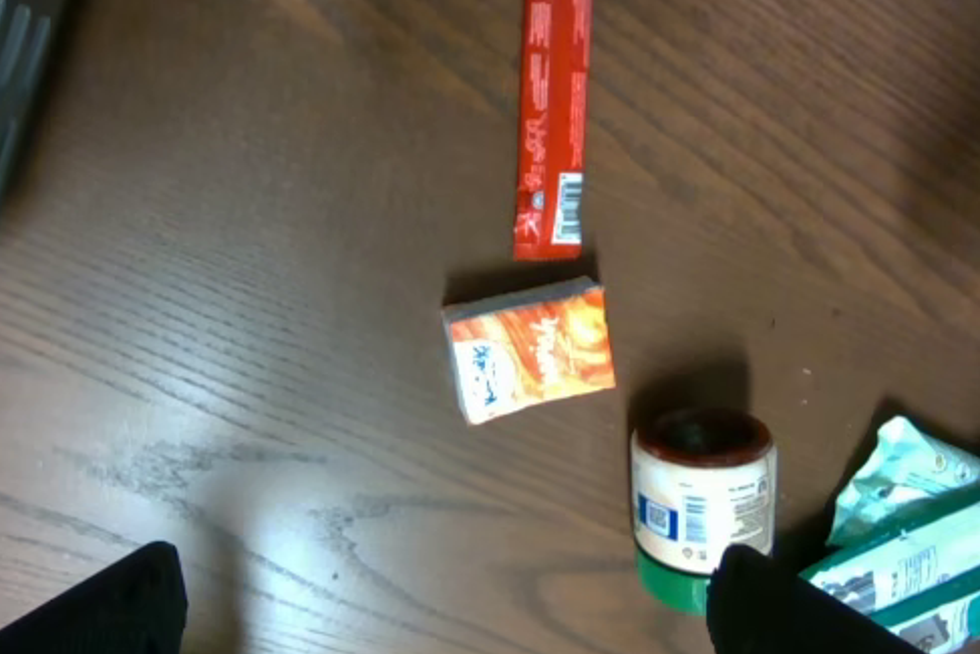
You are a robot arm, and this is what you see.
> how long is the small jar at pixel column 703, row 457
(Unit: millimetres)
99
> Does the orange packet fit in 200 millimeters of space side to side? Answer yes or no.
Yes
